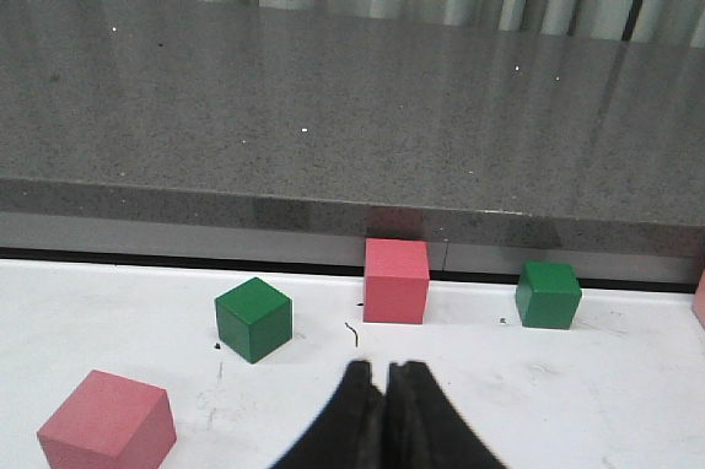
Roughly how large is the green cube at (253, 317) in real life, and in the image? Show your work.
True size ≈ 7.4 cm
Endpoints: (221, 339), (287, 296)
Size in pixels = √((287 - 221)² + (339 - 296)²) = 79 px
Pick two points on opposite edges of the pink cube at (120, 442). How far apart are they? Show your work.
True size ≈ 7.8 cm
Endpoints: (62, 404), (157, 466)
Size in pixels = √((157 - 62)² + (466 - 404)²) = 113 px
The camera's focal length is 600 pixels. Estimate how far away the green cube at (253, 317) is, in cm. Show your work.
Depth = focal length · true size / size in pixels = 600 · 7.4 / 79 = 56.2 cm
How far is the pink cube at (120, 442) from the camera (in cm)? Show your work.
Depth = focal length · true size / size in pixels = 600 · 7.8 / 113 = 41.4 cm
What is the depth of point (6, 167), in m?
0.579
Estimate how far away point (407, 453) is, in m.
0.094
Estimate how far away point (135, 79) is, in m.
0.766
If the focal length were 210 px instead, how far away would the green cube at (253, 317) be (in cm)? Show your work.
Depth = focal length · true size / size in pixels = 210 · 7.4 / 79 = 19.7 cm
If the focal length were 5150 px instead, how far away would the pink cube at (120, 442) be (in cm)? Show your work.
Depth = focal length · true size / size in pixels = 5150 · 7.8 / 113 = 355.5 cm
